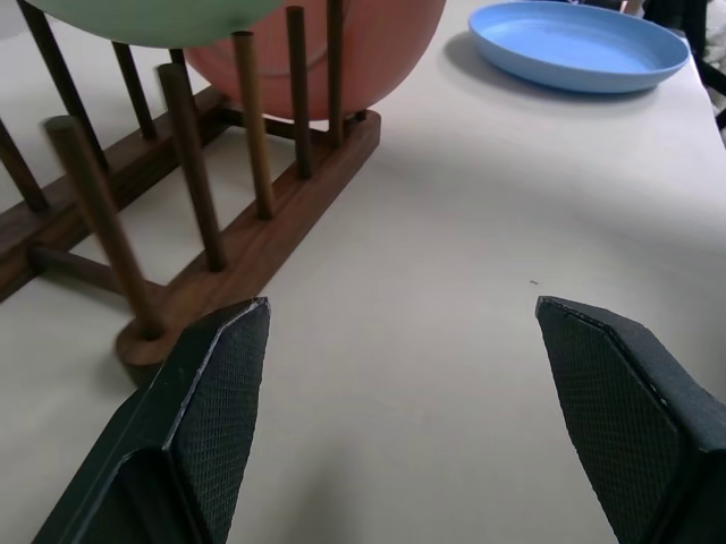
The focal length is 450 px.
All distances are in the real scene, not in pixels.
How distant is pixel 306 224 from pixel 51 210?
12.1cm

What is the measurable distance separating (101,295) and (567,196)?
25.4 cm

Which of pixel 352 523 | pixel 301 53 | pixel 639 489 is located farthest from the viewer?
pixel 301 53

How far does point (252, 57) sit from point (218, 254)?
75 mm

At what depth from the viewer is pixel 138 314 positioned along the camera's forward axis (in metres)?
0.154

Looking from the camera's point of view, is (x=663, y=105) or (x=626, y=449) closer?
(x=626, y=449)

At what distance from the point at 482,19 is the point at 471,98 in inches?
5.82

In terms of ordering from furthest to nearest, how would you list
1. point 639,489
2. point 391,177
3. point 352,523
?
point 391,177 → point 352,523 → point 639,489

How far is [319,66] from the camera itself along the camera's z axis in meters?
0.234

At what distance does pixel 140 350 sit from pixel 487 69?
1.228 ft

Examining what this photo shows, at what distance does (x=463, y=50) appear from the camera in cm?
43.1

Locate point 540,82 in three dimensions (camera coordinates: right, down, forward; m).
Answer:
(0.147, -0.159, 0.369)

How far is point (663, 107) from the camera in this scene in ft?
1.201

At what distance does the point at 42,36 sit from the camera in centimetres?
19.2

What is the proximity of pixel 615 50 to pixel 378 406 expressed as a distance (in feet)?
1.534

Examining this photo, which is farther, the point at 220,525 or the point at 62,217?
the point at 62,217

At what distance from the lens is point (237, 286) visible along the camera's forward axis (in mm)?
185

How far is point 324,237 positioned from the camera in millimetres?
234

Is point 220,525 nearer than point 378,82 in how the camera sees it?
Yes

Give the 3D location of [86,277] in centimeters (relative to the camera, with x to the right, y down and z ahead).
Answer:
(-11.9, 0.2, 19.1)

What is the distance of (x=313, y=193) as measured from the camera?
0.233m

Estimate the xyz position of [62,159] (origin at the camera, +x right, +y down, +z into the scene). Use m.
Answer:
(-0.079, -0.030, 0.117)

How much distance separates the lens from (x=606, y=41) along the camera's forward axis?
460 millimetres
